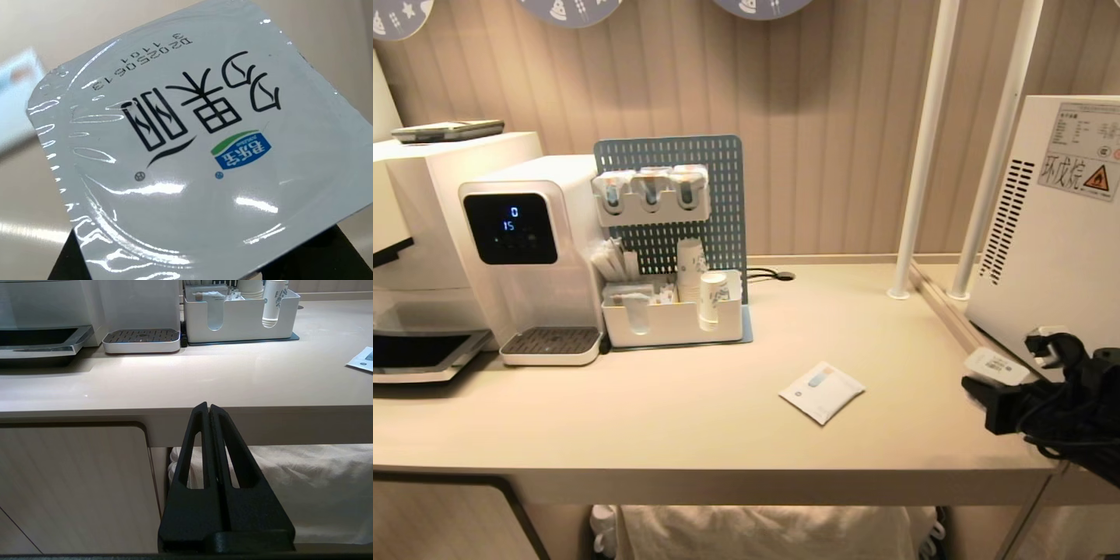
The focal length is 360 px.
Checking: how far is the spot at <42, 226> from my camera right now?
236 millimeters.
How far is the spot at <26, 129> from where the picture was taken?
277 millimeters.
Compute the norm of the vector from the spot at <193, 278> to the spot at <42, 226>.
197 millimeters.
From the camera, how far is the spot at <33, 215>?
241 millimeters.
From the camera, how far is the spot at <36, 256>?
224 millimeters.
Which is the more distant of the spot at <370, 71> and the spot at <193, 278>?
The spot at <370, 71>.
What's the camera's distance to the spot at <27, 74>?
312 millimeters.
